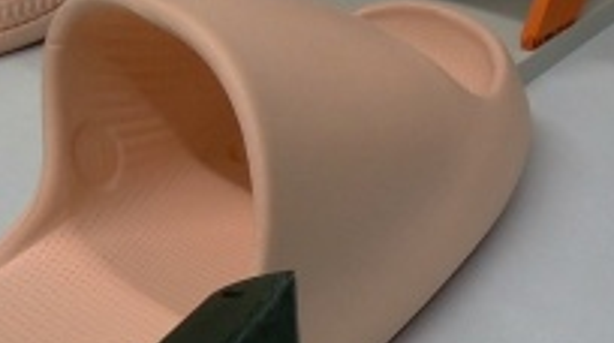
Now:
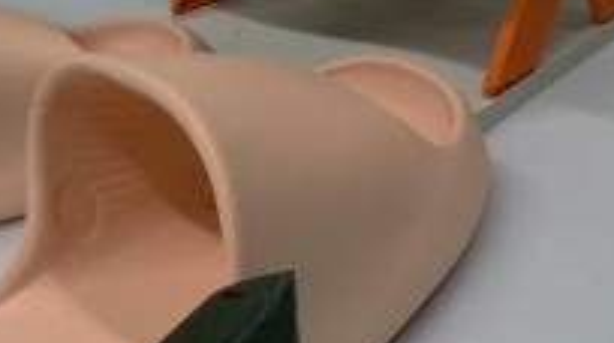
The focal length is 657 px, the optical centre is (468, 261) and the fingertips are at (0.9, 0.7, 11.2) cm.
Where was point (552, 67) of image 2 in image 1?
[593, 19]
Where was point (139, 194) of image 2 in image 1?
[162, 142]
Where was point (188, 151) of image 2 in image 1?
[216, 97]
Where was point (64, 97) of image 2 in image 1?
[82, 33]
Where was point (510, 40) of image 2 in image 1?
out of view
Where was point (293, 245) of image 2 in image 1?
[327, 201]
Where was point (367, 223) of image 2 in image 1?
[404, 179]
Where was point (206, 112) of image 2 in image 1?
[237, 54]
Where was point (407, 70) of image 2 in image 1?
[445, 17]
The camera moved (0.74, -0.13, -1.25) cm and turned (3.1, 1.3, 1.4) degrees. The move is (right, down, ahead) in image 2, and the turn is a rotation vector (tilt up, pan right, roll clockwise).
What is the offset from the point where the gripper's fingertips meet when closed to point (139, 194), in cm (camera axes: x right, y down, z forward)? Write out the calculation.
Match in image 1: (162, 142)
Lens distortion: small
With the camera's turn undone = (162, 142) rotated by (-3.1, -1.3, -1.4) degrees = (144, 185)
Parallax in y = 185 - 194 = -9 px, too small to triangulate
Estimated depth ≈ 20.4 cm
Right of the camera = (x - centre x) × depth / focal length = (139 - 468) × 20.4 / 657 = -10.2 cm
Down from the camera = (y - centre y) × depth / focal length = (194 - 261) × 20.4 / 657 = -2.1 cm
From the fingertips = (right, down, depth) - fingertips = (-10.2, -2.1, 20.4) - (0.9, 0.7, 11.2) = (-11.1, -2.8, 9.2) cm
Between the fingers? no
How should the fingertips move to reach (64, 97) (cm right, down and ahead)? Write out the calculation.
Match in image 1: (82, 33)
Lens distortion: small
With the camera's turn undone = (82, 33) rotated by (-3.1, -1.3, -1.4) degrees = (63, 79)
Parallax in y = 79 - 97 = -18 px
Pixels from centre = 79 - 261 = -182 px
Depth = (focal length × move down - pixels from centre × move ahead) / parallax = (657 × (-0.13) - (-182) × (-1.25)) / (-18) = (-85.41 - 227.5) / (-18) = -312.91 / (-18) = 17.4 cm
Right of the camera = (x - centre x) × depth / focal length = (64 - 468) × 17.4 / 657 = -10.7 cm
Down from the camera = (y - centre y) × depth / focal length = (97 - 261) × 17.4 / 657 = -4.3 cm
From the fingertips = (right, down, depth) - fingertips = (-10.7, -4.3, 17.4) - (0.9, 0.7, 11.2) = (-11.6, -5.0, 6.2) cm
Between the fingers? no
